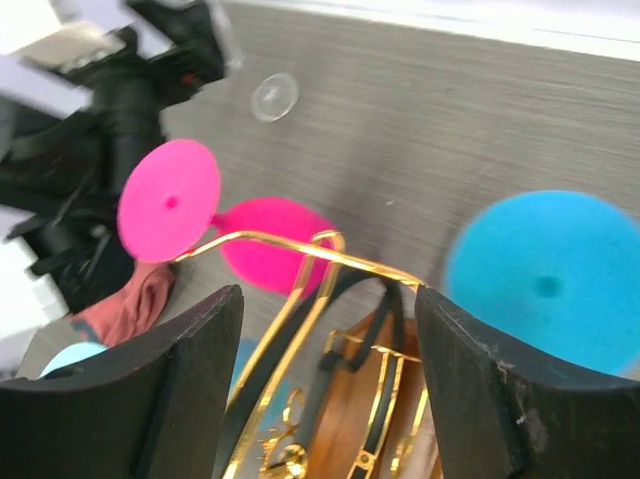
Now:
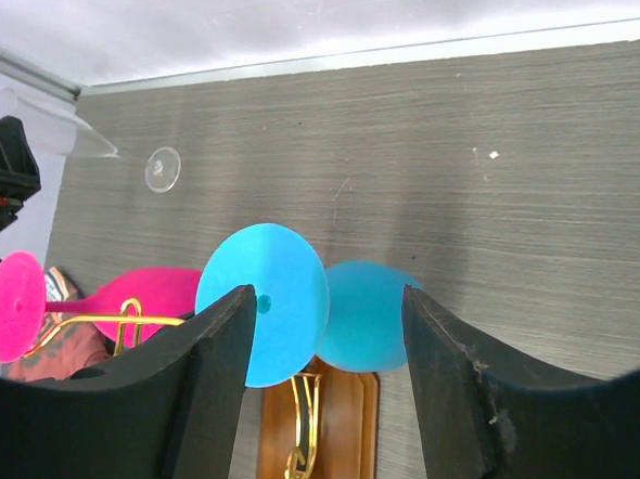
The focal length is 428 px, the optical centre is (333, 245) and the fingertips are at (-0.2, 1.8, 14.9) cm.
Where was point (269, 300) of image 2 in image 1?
[562, 285]
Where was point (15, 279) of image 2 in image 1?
[172, 170]
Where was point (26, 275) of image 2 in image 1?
[191, 169]
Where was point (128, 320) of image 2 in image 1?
[323, 254]
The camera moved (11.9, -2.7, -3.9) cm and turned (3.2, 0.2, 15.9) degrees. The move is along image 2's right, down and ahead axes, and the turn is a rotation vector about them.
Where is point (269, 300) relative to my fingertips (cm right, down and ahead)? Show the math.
In image 1: (562, 285)
Lens distortion: small
Corrected for the turn = (562, 285) rotated by (-3.2, -0.2, -15.9) degrees = (566, 245)
Parallax in x = 566 - 269 = 297 px
Pixels from centre = 566 - 333 = 233 px
Depth = (focal length * move right - pixels from centre * move ahead) / parallax = (428 * 11.9 - 233 * (-3.9)) / 297 = (5093.2 - (-908.7)) / 297 = 6001.9 / 297 = 20.2 cm
Right of the camera = (x - centre x) * depth / focal length = (269 - 333) * 20.2 / 428 = -3.0 cm
Down from the camera = (y - centre y) * depth / focal length = (300 - 245) * 20.2 / 428 = 2.6 cm
From the fingertips = (right, down, depth) - fingertips = (-3.0, 2.6, 20.2) - (-0.2, 1.8, 14.9) = (-2.8, 0.8, 5.3) cm
Would closing now pinch that exact spot? no
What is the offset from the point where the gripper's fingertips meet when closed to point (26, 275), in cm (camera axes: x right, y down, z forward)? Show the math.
In image 1: (191, 169)
Lens distortion: small
Corrected for the turn = (191, 169) rotated by (-3.2, -0.2, -15.9) degrees = (178, 235)
Parallax in x = 178 - 26 = 152 px
Pixels from centre = 178 - 333 = -155 px
Depth = (focal length * move right - pixels from centre * move ahead) / parallax = (428 * 11.9 - (-155) * (-3.9)) / 152 = (5093.2 - 604.5) / 152 = 4488.7 / 152 = 29.5 cm
Right of the camera ≈ -21.5 cm
Down from the camera ≈ 2.1 cm
From the fingertips = (right, down, depth) - fingertips = (-21.5, 2.1, 29.5) - (-0.2, 1.8, 14.9) = (-21.3, 0.3, 14.6) cm
Would closing now pinch that exact spot? no
